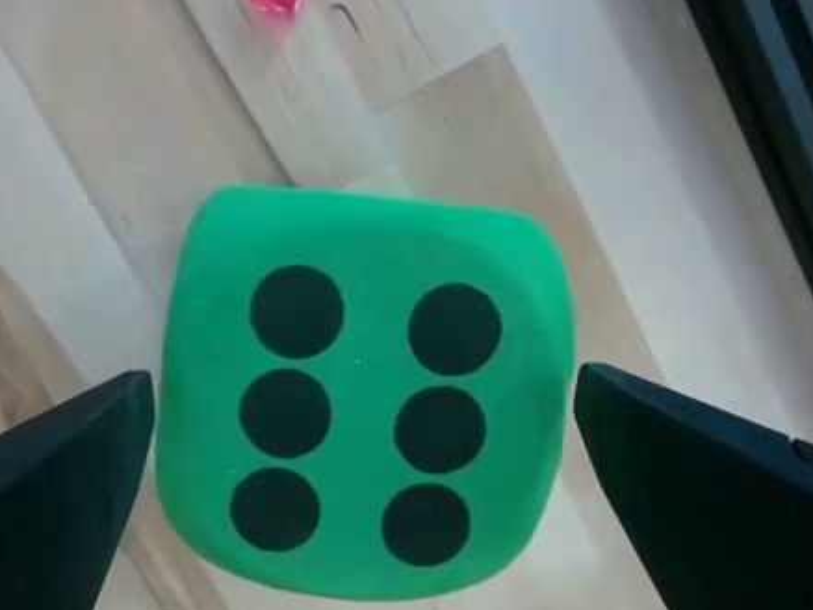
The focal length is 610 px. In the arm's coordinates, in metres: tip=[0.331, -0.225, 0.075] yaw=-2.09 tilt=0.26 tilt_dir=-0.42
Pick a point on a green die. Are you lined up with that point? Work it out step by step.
Green die: at (368, 342)
Where the gripper would land: (379, 403)
Gap right in the image ≈ -0.002 m
Gap up in the image ≈ 0.012 m
Image right, in the arm's axes = (cos(yaw), sin(yaw)) = (cos(-2.09), sin(-2.09)) = (-0.496, -0.868)
Image up, in the arm's axes = (-sin(yaw), cos(yaw)) = (0.868, -0.496)
Move = gap right × image right + gap up × image up = -0.002 × (-0.496, -0.868) + 0.012 × (0.868, -0.496) = (0.011, -0.004) m
Target = tip + move = (0.331, -0.225) + (0.011, -0.004) = (0.342, -0.229) m
Length of the move = √(0.011² + (-0.004)²) = 0.012 m
Lined up (within 0.02 m)? 0.012 < 0.02, so yes
